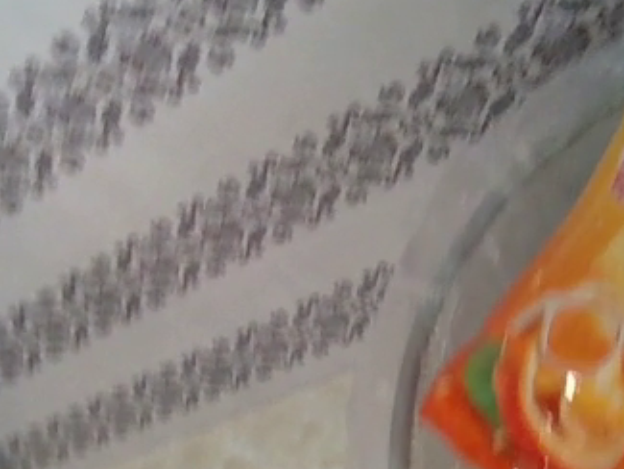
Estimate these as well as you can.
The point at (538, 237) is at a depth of 11.3 inches.
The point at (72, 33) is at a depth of 15.6 inches.
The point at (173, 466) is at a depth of 28.2 inches.
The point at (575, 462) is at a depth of 7.9 inches.
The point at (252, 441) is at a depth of 26.5 inches.
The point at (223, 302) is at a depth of 22.6 inches.
